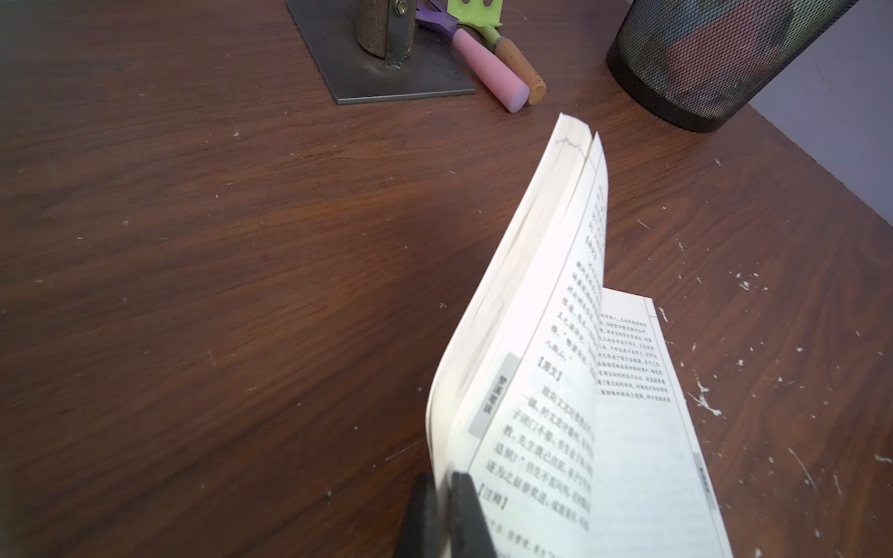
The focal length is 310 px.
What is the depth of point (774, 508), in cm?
19.9
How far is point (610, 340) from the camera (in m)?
0.222
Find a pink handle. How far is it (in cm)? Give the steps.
Pixel: (507, 86)
Opposite edges: (457, 30), (523, 104)
Apparent size = sqrt((523 - 457)**2 + (104 - 30)**2) = 99 px
Physical size ~ 10.5 cm
Distance from the camera = focal length * physical size / apparent size = 310 * 10.5 / 99 = 32.9 cm
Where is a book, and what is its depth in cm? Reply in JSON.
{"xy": [559, 417], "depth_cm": 11.8}
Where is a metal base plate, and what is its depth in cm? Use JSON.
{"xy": [358, 78], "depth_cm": 27.5}
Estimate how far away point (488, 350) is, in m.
0.109
